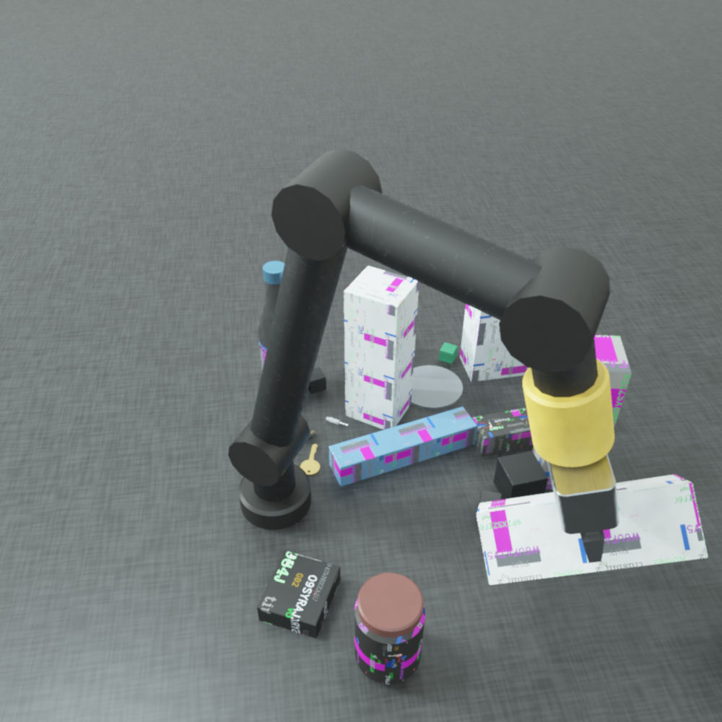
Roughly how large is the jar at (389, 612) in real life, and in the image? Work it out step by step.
Actual span ≈ 11.8 cm
Opposite edges: (389, 572), (389, 684)
Span in pixels = 684 - 572 = 112 px
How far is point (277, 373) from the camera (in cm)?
74.9
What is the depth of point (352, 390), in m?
1.028
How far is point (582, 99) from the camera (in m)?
2.034
